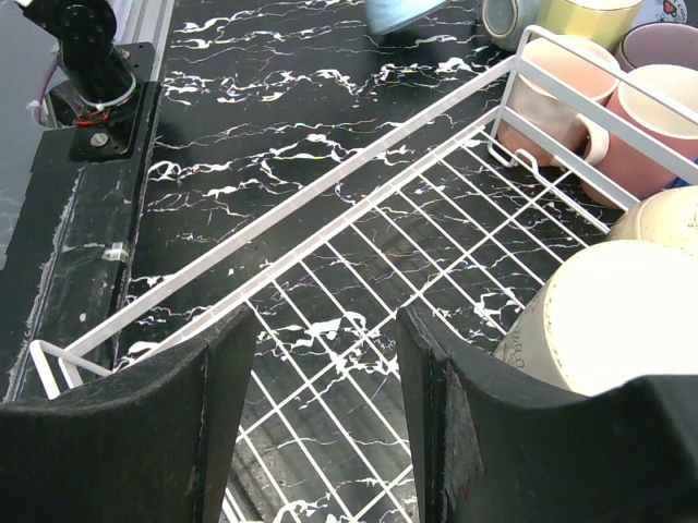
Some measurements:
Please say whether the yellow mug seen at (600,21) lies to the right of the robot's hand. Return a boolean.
True

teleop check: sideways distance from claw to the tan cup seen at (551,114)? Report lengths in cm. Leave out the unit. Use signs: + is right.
18.6

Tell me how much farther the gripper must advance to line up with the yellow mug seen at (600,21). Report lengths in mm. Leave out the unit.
317

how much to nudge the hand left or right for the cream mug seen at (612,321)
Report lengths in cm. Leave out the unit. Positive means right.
12.6

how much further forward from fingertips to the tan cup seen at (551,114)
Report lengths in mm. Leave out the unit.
249

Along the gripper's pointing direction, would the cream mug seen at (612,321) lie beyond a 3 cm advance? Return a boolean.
False

